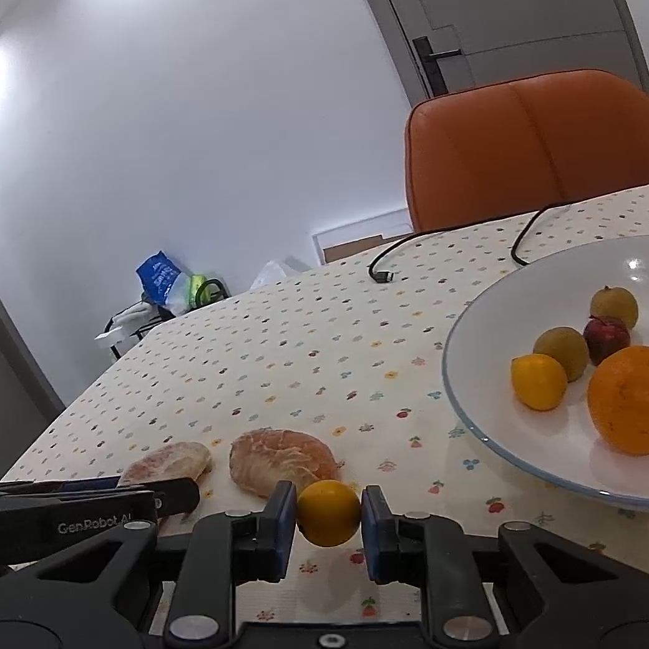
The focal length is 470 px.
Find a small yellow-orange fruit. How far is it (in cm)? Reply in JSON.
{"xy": [329, 512], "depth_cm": 12.6}
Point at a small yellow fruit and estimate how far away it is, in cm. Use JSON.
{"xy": [538, 380], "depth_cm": 18.8}
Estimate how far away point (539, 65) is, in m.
1.180
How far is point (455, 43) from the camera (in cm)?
121.7
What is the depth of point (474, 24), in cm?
116.0
